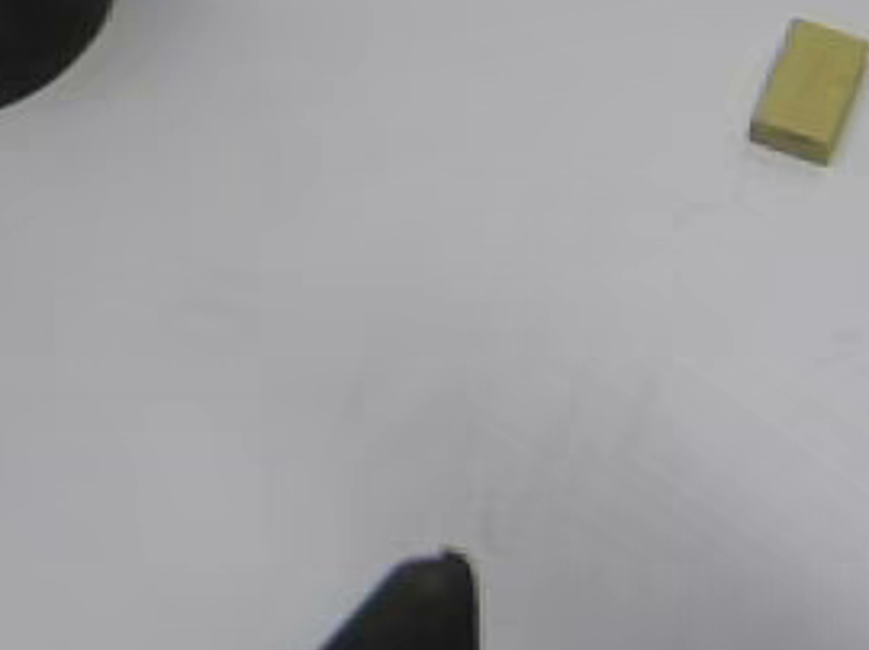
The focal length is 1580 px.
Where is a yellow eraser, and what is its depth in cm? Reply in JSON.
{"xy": [806, 111], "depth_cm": 38.0}
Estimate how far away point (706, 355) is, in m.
0.366
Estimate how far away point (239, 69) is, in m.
0.392
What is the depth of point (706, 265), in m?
0.375
